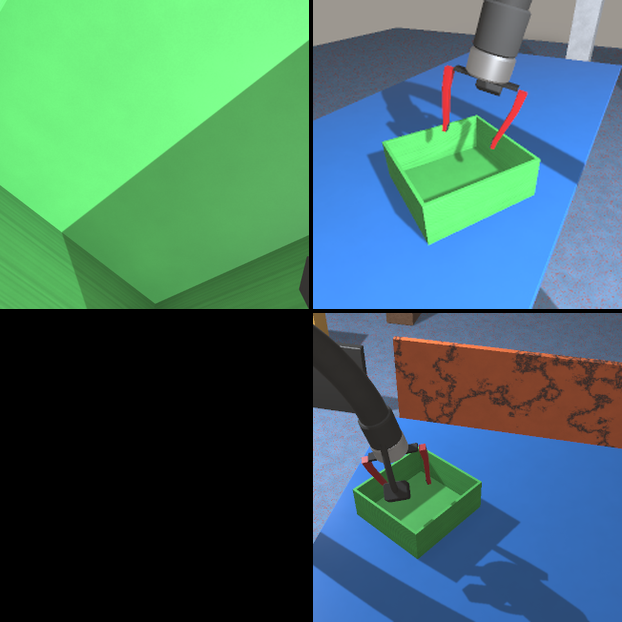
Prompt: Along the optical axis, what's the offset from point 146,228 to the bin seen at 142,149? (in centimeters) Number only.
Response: -3.4

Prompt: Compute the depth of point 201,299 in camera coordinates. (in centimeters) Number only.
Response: 23.8

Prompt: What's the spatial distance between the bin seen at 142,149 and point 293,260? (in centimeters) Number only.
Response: 10.4

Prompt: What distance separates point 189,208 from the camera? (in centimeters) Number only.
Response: 21.4

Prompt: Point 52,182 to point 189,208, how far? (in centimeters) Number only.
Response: 8.7

